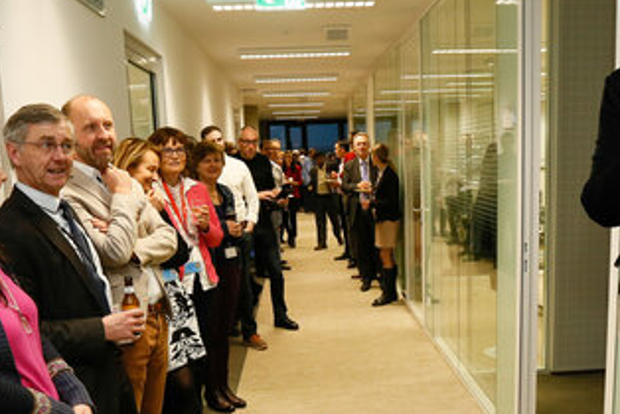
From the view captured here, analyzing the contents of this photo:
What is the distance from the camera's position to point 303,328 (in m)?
6.81

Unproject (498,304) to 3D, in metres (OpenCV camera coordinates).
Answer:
(1.20, 0.63, 4.06)

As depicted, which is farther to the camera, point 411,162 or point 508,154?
point 411,162

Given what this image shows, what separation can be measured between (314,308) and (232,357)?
6.75ft

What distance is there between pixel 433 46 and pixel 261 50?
331cm

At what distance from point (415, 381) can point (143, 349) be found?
291 cm

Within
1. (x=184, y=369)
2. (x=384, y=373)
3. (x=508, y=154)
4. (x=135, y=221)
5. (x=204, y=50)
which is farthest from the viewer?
(x=204, y=50)

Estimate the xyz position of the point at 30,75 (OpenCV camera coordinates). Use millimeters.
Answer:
(-1205, -554, 3035)

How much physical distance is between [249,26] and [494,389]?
4.68m

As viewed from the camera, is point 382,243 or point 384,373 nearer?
point 384,373

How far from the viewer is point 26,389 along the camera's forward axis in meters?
1.61

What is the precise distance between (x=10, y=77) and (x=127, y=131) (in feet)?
6.47

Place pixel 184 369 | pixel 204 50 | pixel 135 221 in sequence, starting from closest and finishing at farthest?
pixel 135 221, pixel 184 369, pixel 204 50

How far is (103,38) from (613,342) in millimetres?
3425

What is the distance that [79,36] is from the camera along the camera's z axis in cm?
381

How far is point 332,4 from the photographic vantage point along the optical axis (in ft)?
19.9

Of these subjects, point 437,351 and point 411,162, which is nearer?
point 437,351

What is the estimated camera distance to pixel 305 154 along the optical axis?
52.8 feet

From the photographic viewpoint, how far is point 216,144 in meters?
4.53

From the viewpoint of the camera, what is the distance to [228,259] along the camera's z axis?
14.4 feet

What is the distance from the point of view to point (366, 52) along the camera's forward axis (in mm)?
9188

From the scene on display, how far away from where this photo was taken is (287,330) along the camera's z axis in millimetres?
6762

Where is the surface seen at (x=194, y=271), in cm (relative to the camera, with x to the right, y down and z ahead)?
(-62, 37, 366)
